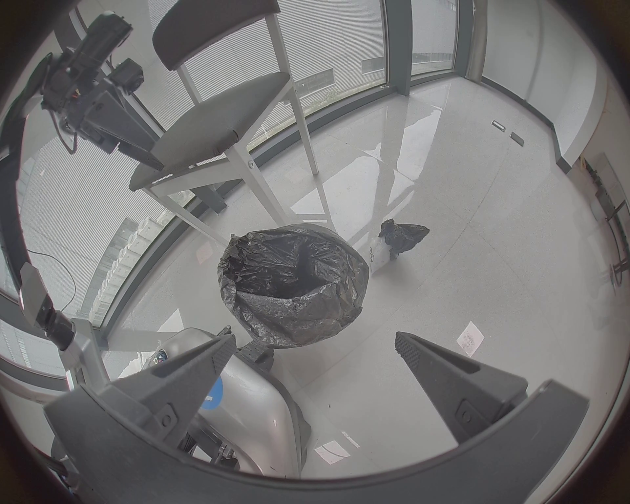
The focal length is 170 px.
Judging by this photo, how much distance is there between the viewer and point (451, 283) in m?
0.440

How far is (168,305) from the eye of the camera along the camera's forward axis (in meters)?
0.639

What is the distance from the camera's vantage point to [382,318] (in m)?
0.459

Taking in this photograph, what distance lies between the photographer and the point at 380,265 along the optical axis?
1.589 feet

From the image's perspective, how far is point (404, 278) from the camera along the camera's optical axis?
485 mm

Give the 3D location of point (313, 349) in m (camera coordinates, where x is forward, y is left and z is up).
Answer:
(0.467, 0.005, -0.295)

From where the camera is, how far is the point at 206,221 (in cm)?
77.1

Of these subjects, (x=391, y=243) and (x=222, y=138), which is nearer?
(x=222, y=138)

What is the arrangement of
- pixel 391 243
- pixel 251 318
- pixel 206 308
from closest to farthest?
1. pixel 251 318
2. pixel 391 243
3. pixel 206 308

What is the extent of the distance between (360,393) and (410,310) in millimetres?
284

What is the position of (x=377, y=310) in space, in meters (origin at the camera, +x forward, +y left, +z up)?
(0.471, -0.186, -0.174)

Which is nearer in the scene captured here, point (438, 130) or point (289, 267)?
point (289, 267)

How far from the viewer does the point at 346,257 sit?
0.947 ft

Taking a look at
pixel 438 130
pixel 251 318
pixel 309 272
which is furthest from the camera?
pixel 438 130

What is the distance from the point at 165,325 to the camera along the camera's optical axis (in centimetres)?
60.4

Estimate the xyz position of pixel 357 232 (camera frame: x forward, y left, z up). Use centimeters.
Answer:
(57.6, -14.8, 6.6)

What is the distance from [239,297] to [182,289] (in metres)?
0.619

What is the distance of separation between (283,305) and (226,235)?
0.594 meters

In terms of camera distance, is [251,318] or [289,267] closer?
[251,318]

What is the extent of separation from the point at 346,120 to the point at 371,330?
1088 millimetres

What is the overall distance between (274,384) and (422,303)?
1.471 feet

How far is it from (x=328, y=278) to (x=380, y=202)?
0.459 metres

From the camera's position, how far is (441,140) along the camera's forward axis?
0.658 metres
